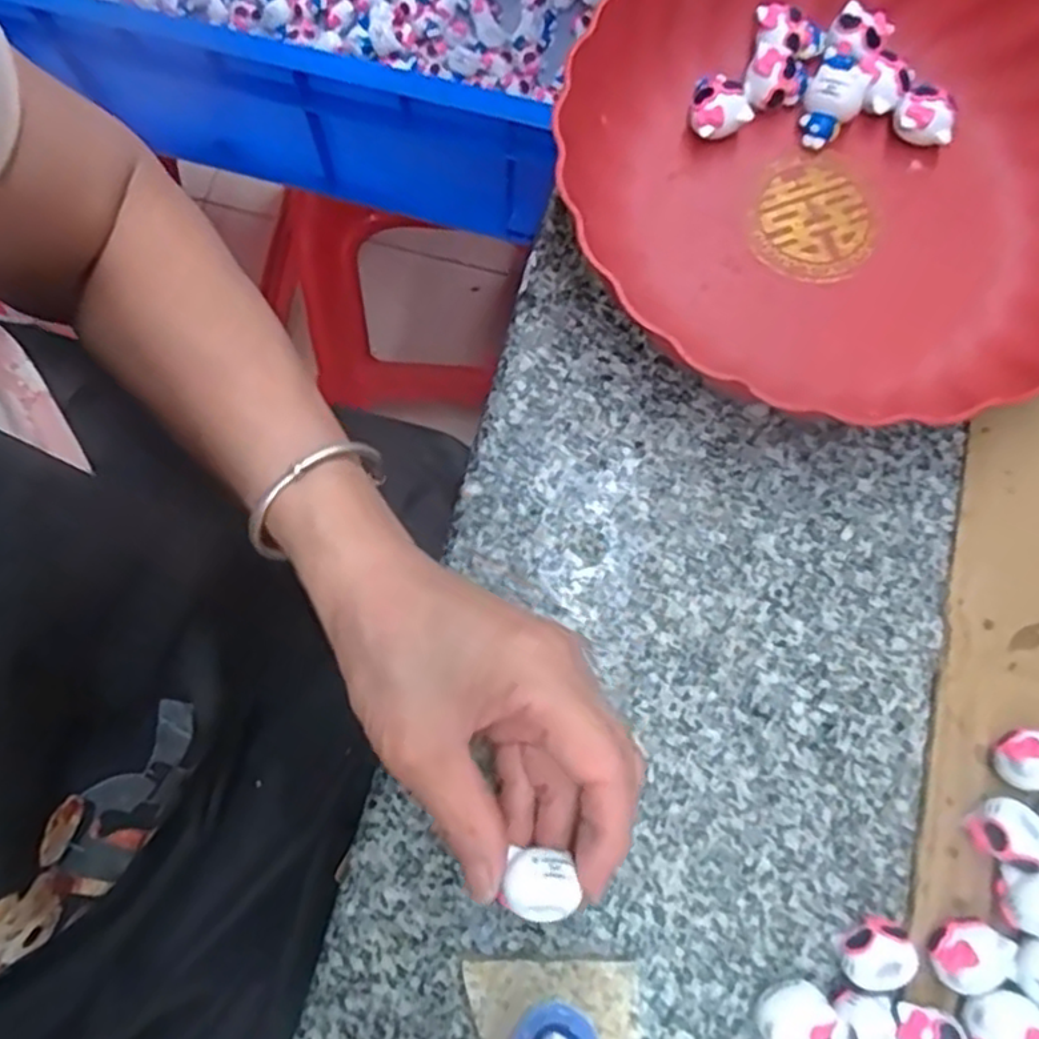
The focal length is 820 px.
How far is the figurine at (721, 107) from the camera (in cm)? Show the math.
Endpoints: (688, 114), (755, 114)
Real size: about 3.1 cm
Size in the image = 755 - 688 = 67 px
Depth = focal length * real size / size in the image = 820 * 3.1 / 67 = 37.9 cm
